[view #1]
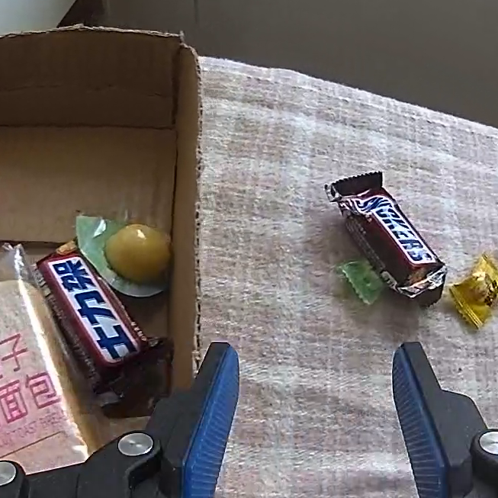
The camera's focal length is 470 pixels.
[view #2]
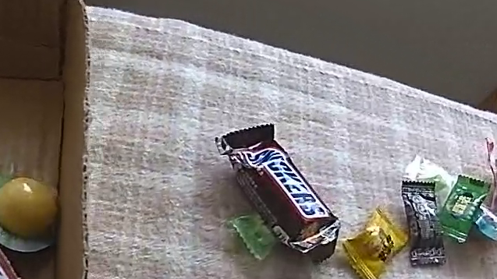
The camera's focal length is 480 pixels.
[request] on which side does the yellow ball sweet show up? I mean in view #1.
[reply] left
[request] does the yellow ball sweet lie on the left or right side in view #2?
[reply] left
